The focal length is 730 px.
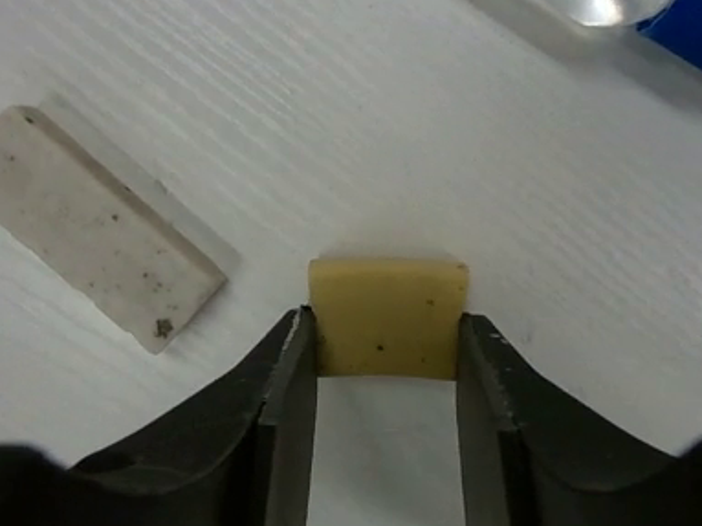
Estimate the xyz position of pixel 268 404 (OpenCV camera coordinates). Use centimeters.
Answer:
(-1.1, 1.9, 10.0)

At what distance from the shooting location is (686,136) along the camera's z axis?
0.475 ft

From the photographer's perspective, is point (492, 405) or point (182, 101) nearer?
point (492, 405)

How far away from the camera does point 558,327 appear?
0.15m

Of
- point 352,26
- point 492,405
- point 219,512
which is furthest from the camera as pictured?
point 352,26

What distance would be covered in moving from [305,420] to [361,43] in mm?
75

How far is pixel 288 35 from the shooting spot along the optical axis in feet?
0.47

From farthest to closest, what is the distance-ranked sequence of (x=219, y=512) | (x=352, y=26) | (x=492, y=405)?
(x=352, y=26) → (x=492, y=405) → (x=219, y=512)

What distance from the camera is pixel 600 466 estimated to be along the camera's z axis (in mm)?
70

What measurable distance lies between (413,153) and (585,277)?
45 millimetres

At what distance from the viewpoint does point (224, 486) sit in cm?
7.6

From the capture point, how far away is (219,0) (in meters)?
0.14

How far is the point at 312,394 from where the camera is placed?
0.15 meters

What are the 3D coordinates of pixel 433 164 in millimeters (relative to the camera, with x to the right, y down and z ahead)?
(17, -21, 148)

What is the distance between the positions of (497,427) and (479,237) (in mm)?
65

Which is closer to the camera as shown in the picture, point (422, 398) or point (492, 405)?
point (492, 405)

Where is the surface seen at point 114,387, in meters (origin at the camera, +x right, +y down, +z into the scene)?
(-0.051, 0.027, 0.161)

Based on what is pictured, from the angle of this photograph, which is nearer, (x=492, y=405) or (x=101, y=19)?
(x=492, y=405)

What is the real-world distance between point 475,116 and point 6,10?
0.10 m

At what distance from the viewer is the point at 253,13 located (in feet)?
0.47

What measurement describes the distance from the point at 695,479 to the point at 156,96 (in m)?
0.13

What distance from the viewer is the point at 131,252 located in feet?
0.48
